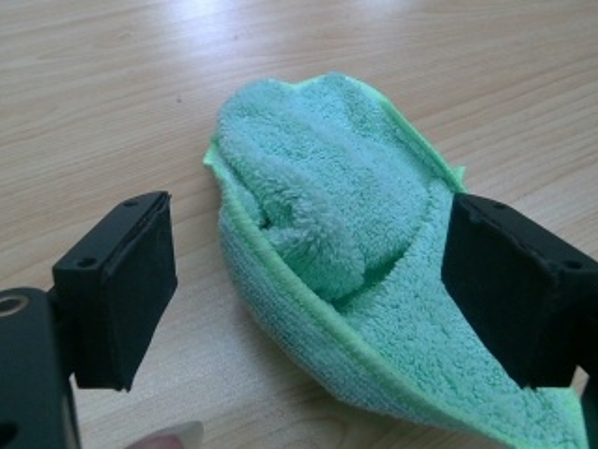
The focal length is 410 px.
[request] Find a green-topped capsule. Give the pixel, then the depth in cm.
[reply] I can't find the green-topped capsule in this picture.
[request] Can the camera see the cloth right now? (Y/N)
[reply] Y
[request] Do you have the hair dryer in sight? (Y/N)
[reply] N
